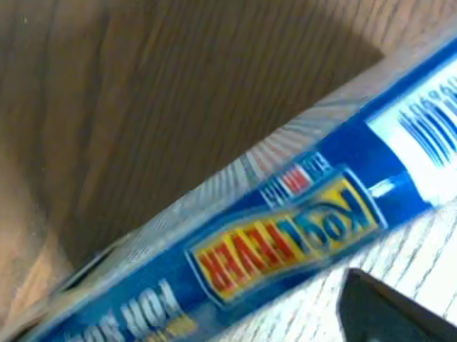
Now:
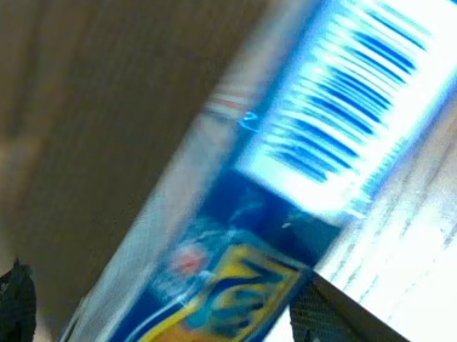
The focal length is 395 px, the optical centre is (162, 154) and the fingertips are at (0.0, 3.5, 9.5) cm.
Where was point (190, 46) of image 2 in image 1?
[239, 52]
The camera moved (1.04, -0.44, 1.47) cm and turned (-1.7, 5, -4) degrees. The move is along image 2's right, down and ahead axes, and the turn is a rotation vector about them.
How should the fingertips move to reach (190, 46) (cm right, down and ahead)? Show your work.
Match in image 1: (239, 52)
Lens distortion: small
Corrected for the turn = (239, 52) rotated by (1.7, -5, 4) degrees = (211, 45)
Shift in x = 211 - 190 = 21 px
Pixels from centre = 211 - 162 = 49 px
Depth = (focal length * move right - pixels from centre * move ahead) / shift = (395 * 1.04 - 49 * 1.47) / 21 = (410.8 - 72.03) / 21 = 338.77 / 21 = 16.1 cm
Right of the camera = (x - centre x) * depth / focal length = (190 - 162) * 16.1 / 395 = 1.1 cm
Down from the camera = (y - centre y) * depth / focal length = (46 - 154) * 16.1 / 395 = -4.4 cm
Offset = (right, down, depth) - fingertips = (1.1, -4.4, 16.1) - (0.0, 3.5, 9.5) = (1.1, -7.9, 6.6) cm
Between the fingers? no
